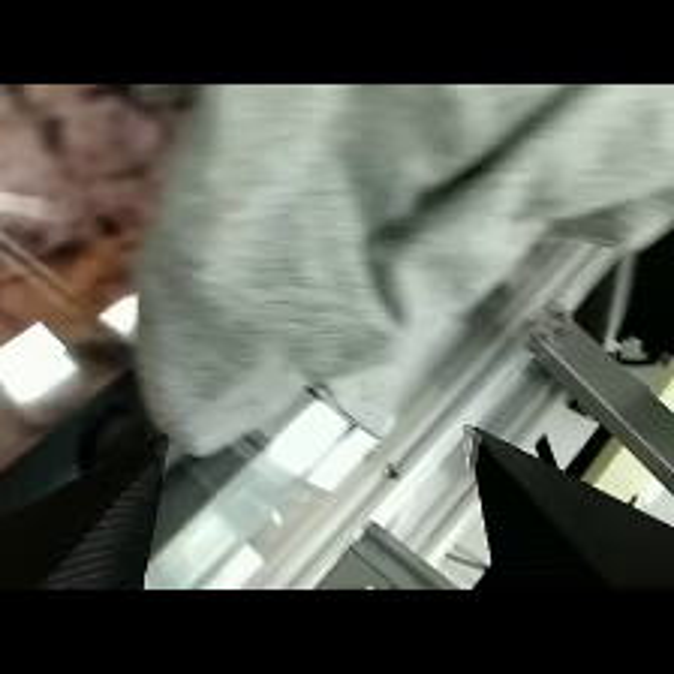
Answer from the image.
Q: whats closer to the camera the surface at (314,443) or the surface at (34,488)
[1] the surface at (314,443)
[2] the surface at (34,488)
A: 2
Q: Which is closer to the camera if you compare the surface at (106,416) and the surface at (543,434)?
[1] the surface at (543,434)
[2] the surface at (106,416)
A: 2
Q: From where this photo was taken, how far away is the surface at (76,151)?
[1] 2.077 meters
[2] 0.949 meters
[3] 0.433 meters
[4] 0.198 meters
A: 4
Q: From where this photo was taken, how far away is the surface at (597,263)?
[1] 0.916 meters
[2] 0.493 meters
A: 2
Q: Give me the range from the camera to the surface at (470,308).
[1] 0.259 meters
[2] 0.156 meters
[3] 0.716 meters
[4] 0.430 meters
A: 4
